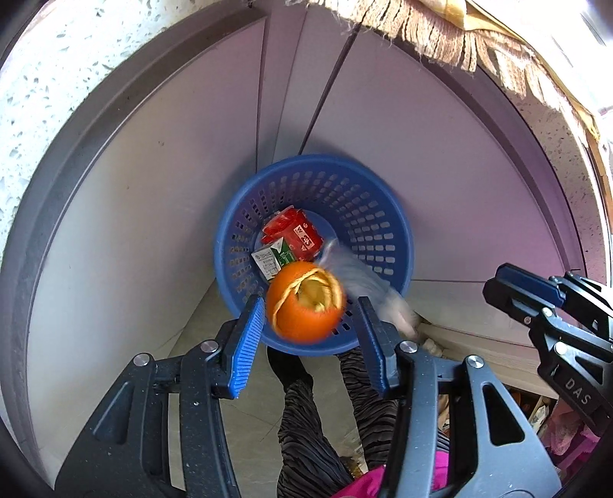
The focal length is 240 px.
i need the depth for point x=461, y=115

roughly 13.8 centimetres

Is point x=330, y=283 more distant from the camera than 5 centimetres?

yes

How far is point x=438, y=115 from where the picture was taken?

roughly 15.4 centimetres

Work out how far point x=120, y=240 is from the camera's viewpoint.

roughly 13.9 centimetres

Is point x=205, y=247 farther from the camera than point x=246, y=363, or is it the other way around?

point x=205, y=247

